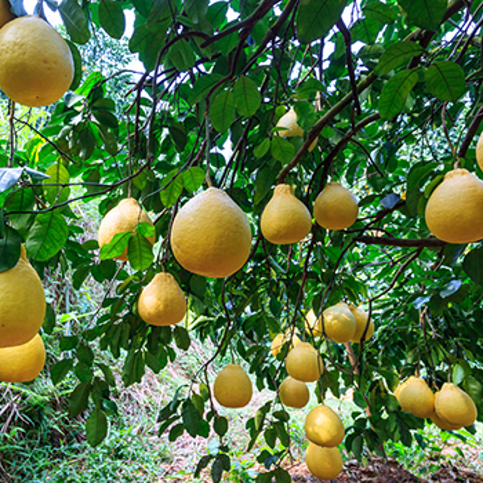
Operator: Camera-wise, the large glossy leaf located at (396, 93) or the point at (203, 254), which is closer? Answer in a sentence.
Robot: The closer one is the point at (203, 254).
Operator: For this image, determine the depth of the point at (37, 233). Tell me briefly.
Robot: Estimated at 32.8 inches.
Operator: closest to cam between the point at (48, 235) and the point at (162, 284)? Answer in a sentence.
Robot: The nearer one is the point at (48, 235).
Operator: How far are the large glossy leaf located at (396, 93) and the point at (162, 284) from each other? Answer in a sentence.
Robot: I'd say 24.6 inches.
